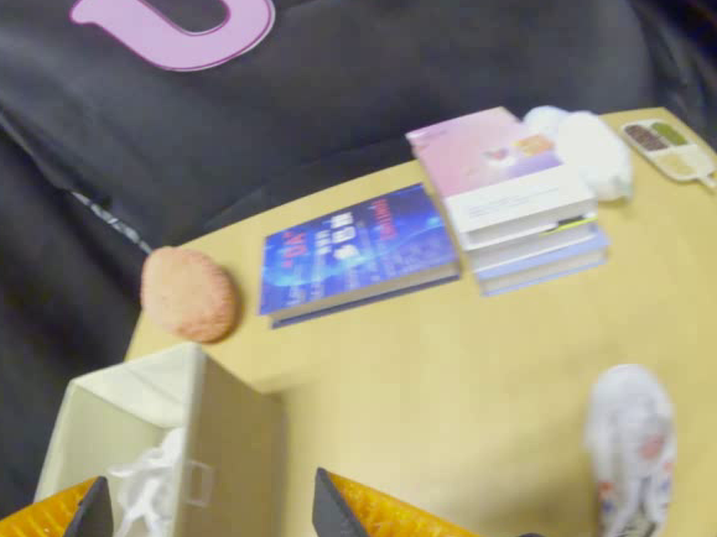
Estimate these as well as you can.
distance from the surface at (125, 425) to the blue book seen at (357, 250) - 0.390 m.
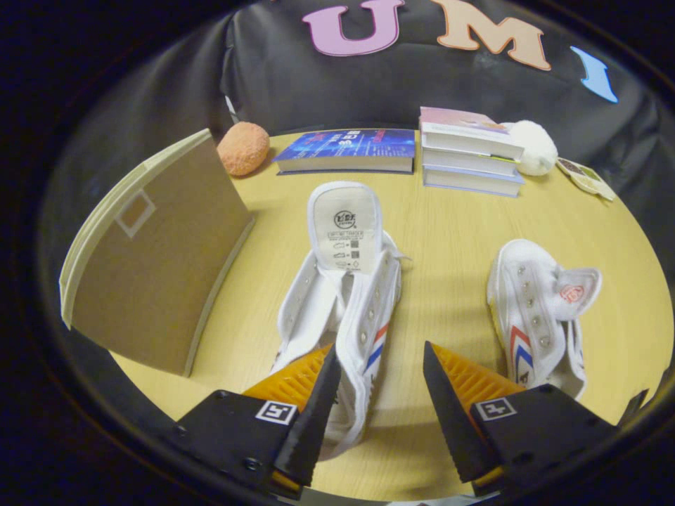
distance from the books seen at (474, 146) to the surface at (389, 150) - 0.145 m.
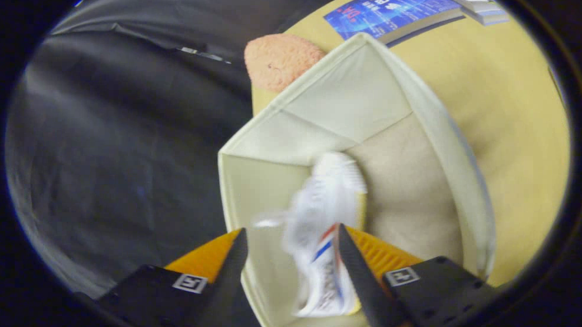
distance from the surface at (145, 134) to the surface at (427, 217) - 0.564 m.
